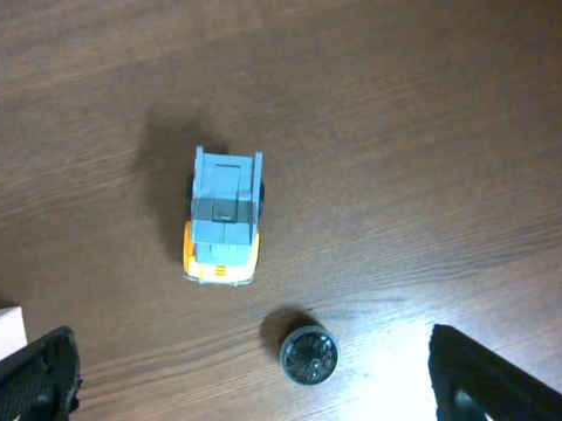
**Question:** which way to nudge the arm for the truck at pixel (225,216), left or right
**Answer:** left

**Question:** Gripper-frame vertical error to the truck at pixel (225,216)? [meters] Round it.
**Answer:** down 0.04

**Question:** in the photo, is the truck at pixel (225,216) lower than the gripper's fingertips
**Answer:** no

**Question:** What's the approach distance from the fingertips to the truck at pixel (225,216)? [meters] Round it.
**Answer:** 0.16

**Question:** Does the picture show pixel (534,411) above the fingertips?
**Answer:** no

